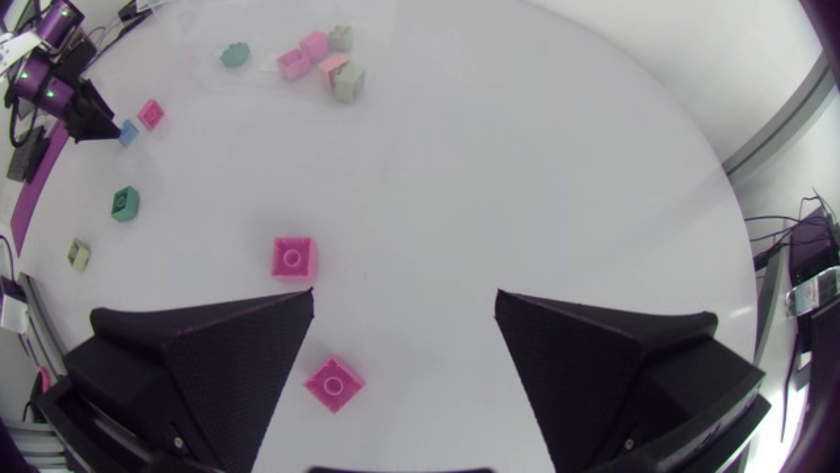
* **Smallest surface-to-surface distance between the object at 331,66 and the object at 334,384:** 260 mm
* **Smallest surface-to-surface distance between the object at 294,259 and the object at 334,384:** 58 mm
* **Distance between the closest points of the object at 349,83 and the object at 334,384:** 247 mm
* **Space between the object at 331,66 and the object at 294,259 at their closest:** 172 mm
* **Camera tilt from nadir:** 21 degrees
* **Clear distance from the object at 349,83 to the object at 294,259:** 162 mm
